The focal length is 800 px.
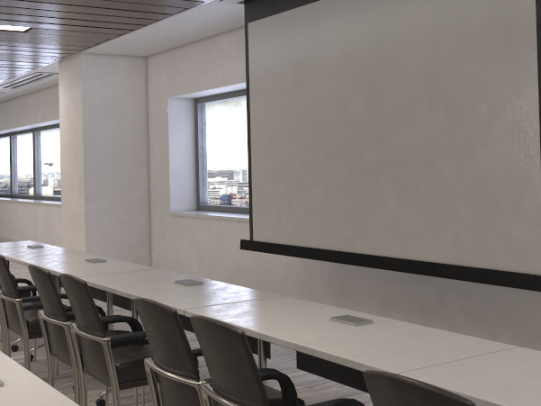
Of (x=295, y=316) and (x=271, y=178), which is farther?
(x=271, y=178)

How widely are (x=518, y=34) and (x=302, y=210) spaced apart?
2.48 metres

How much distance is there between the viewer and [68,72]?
33.9 ft

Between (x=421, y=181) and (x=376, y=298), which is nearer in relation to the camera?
(x=421, y=181)

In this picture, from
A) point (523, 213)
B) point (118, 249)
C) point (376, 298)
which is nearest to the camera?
point (523, 213)

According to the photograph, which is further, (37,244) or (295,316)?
(37,244)

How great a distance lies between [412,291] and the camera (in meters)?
6.30

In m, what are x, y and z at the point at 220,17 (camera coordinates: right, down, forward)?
(-0.50, -1.82, 7.76)

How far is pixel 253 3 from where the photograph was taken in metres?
6.91

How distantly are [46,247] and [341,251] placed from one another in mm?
2829

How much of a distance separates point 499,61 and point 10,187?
15.0m

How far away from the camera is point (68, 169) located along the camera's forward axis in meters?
10.5

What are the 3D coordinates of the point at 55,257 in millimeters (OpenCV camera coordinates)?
(-1672, 423, 6316)

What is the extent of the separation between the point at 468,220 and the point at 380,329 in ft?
6.12

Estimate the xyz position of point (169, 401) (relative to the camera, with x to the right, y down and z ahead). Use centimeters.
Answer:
(-41, 80, 333)

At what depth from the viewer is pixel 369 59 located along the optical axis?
5615mm

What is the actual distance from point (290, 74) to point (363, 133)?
3.48 ft

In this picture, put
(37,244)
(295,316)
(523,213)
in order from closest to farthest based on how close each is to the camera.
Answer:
1. (295,316)
2. (523,213)
3. (37,244)

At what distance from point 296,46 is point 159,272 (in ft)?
7.37

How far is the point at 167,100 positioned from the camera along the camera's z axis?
9907 mm

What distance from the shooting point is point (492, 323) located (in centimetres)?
561

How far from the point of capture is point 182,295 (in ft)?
14.0

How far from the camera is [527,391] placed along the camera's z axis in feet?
7.60
